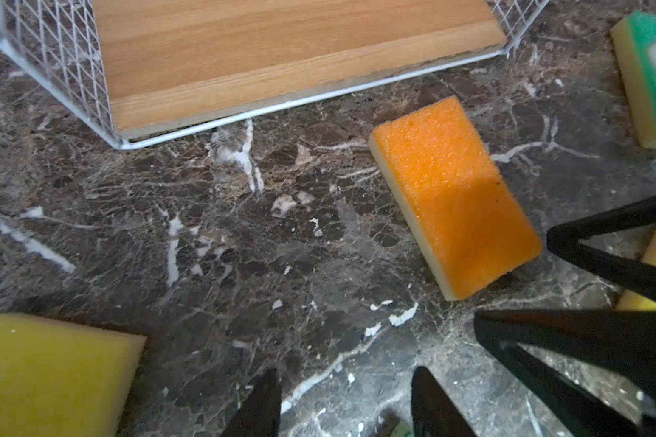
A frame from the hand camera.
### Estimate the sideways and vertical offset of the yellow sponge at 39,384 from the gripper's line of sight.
left: 14.1 cm and down: 3.7 cm

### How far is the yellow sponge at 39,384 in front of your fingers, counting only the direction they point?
2.7 cm

